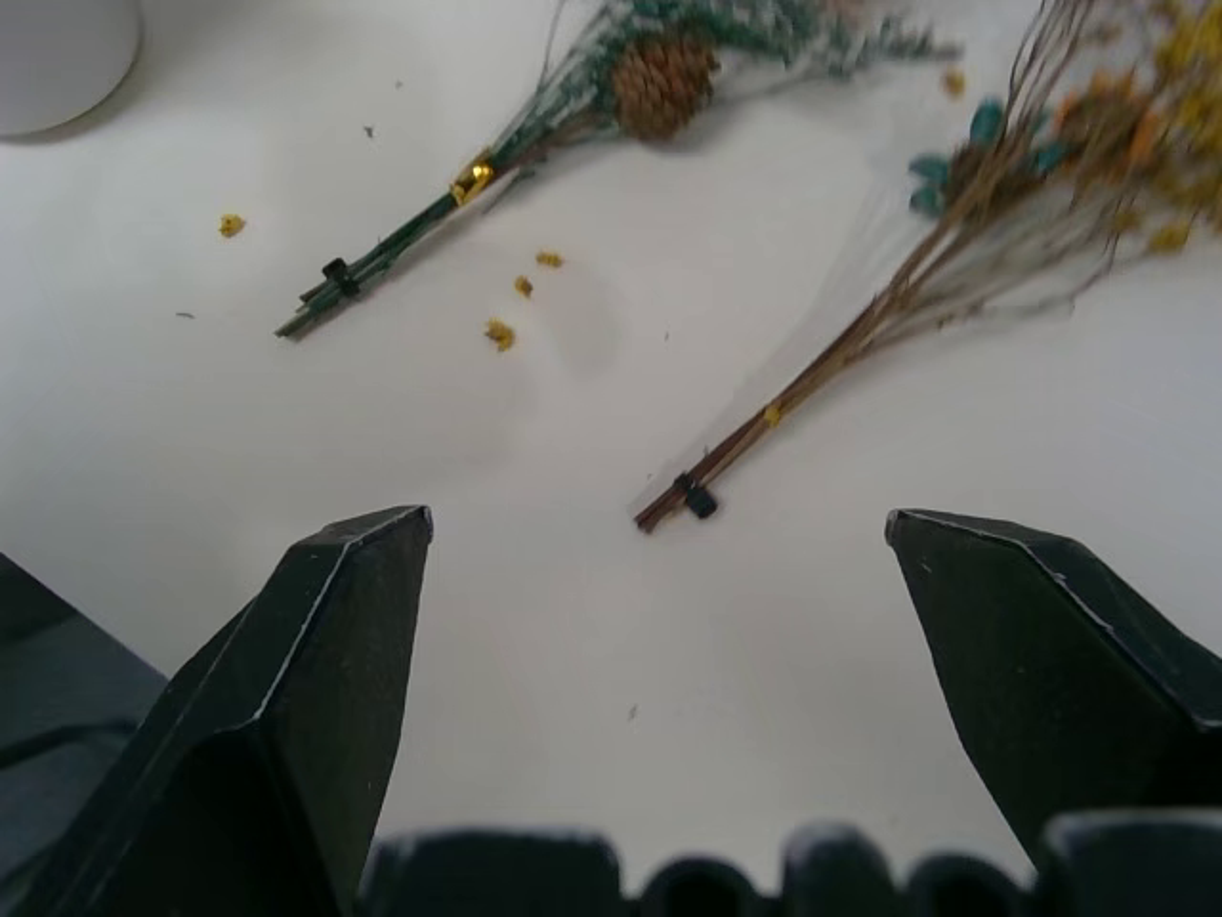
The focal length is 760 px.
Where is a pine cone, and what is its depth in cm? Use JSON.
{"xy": [663, 71], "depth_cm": 26.5}
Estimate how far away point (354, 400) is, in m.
0.24
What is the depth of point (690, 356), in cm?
25.1
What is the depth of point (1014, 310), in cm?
25.5
